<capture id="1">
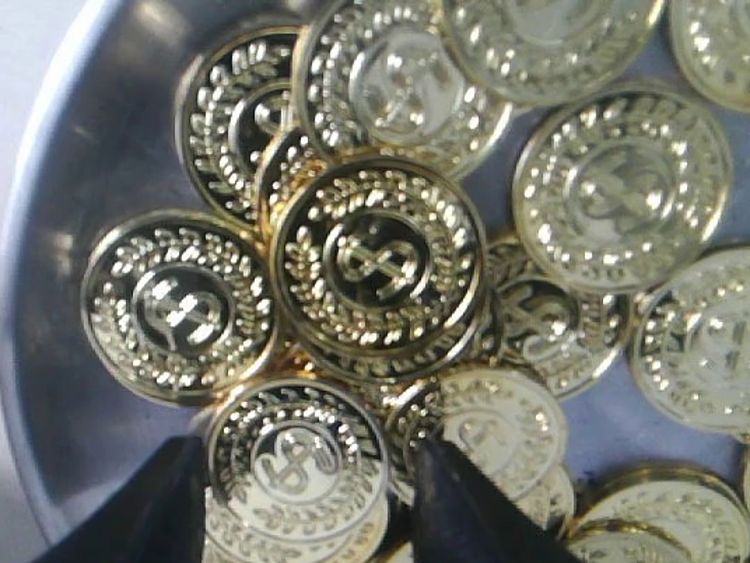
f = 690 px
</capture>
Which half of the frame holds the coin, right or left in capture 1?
right
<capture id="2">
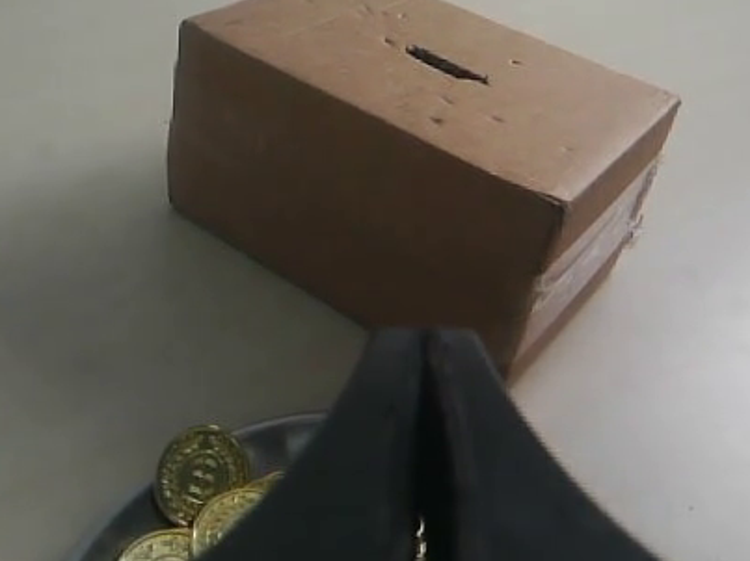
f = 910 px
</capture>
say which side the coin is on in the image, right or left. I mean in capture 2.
left
